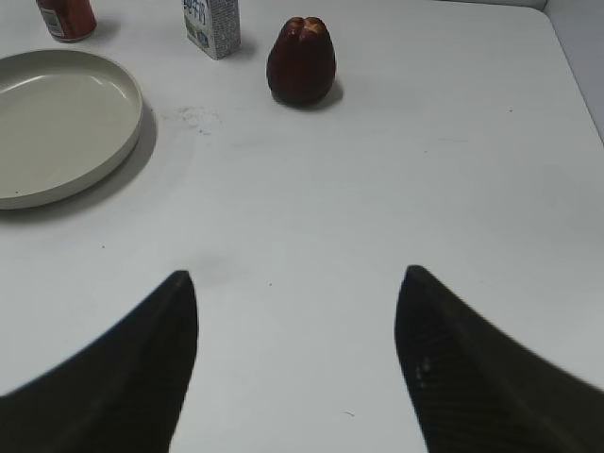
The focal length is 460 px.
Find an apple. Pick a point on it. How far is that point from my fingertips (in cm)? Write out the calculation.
Where the fingertips would meet: at (299, 306), depth ≈ 12.1 cm
Apple: at (300, 66), depth ≈ 46.5 cm
Forward = object depth - fingertip depth = 46.5 - 12.1 = 34.4 cm
Right of the fingertips ≈ -0.2 cm
Down from the fingertips ≈ -16.9 cm
Straight-line distance = sqrt(forward^2 + right^2 + down^2) = sqrt(34.4^2 + (-0.2)^2 + (-16.9)^2) = 38.3 cm
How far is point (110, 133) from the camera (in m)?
0.46
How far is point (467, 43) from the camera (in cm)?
57.0
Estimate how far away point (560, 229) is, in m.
0.40
